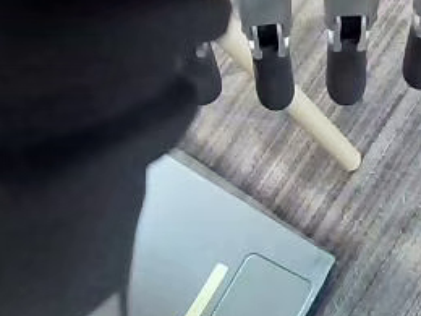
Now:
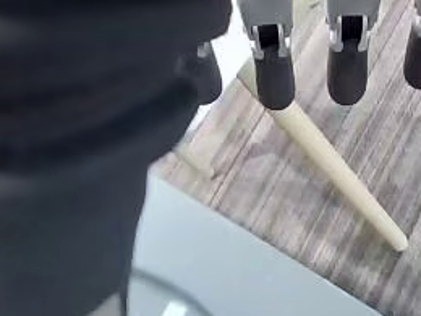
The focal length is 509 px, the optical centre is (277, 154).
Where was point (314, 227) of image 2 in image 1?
[271, 146]
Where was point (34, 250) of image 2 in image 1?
on the gripper
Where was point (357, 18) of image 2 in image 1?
on the gripper
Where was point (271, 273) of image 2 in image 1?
hidden
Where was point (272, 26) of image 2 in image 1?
on the gripper
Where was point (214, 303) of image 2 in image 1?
out of view
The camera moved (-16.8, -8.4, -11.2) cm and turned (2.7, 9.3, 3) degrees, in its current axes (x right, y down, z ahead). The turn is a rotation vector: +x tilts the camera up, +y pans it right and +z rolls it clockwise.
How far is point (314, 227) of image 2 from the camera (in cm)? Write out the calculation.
Match in image 1: (271, 146)
Lens distortion: small
With the camera's turn undone = (271, 146) rotated by (-2.7, -9.3, -3) degrees = (188, 173)
Shift in x = 188 - 314 = -126 px
Pixels from centre = 188 - 277 = -89 px
Depth = (focal length × move right - pixels from centre × move ahead) / shift = (509 × (-16.8) - (-89) × (-11.2)) / (-126) = (-8551.2 - 996.8) / (-126) = -9548 / (-126) = 75.8 cm
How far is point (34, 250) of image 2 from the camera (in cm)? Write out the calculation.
Match in image 1: it moves with the camera, so can't triangulate
Depth by eye ≈ 6.4 cm
